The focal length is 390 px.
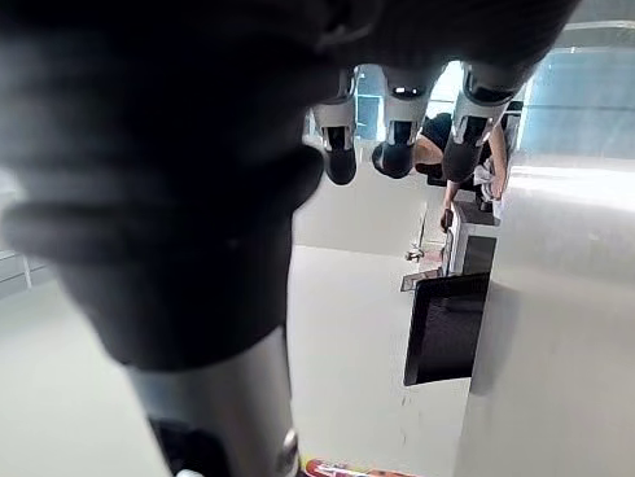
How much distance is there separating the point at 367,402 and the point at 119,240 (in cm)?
112.3

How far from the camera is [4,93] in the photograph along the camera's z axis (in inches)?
1.84

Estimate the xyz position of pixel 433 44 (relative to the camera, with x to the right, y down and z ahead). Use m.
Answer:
(0.023, -0.038, 0.079)

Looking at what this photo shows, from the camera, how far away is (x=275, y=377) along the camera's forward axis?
0.07m

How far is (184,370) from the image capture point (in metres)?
0.06

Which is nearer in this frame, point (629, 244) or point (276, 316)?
point (276, 316)

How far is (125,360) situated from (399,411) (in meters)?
1.08

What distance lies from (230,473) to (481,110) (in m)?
0.14

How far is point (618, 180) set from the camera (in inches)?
9.78

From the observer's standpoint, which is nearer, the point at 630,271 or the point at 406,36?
the point at 406,36

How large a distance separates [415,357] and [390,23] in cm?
76.4

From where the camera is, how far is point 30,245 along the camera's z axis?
0.06 meters

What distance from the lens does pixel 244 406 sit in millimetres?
68

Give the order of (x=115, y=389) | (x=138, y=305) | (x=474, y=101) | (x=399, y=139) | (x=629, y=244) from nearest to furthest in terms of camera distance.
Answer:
(x=138, y=305) < (x=474, y=101) < (x=399, y=139) < (x=629, y=244) < (x=115, y=389)

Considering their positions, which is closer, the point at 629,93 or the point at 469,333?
the point at 629,93

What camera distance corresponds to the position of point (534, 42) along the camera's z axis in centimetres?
7.9

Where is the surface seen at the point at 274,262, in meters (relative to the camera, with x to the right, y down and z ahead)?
(-0.007, 0.004, 0.063)

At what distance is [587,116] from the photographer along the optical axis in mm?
301

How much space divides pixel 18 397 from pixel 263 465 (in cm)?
160.3

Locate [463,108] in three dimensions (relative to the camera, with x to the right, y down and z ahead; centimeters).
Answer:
(5.7, -5.1, 15.6)

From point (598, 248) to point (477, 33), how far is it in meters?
0.26

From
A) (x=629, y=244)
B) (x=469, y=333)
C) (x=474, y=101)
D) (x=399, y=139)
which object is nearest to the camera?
(x=474, y=101)

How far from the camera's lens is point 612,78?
266 millimetres
